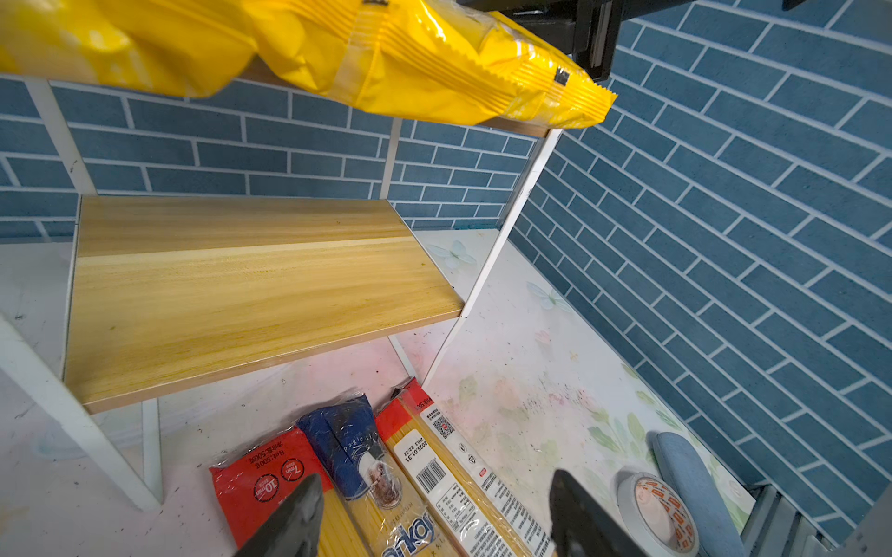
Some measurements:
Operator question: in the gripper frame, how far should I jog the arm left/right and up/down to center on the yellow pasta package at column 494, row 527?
Move the gripper 2.4 inches right and 9.9 inches down.
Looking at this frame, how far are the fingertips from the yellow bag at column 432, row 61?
5.3 inches away.
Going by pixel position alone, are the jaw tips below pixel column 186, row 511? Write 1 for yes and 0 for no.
0.
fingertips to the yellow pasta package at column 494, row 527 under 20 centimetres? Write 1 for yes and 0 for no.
0
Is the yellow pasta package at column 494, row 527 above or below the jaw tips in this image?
The yellow pasta package at column 494, row 527 appears below the jaw tips in the image.
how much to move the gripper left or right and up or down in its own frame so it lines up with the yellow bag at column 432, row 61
The in-plane displacement from the gripper axis to the yellow bag at column 432, row 61 amounts to 0.1 inches left and 4.3 inches up.
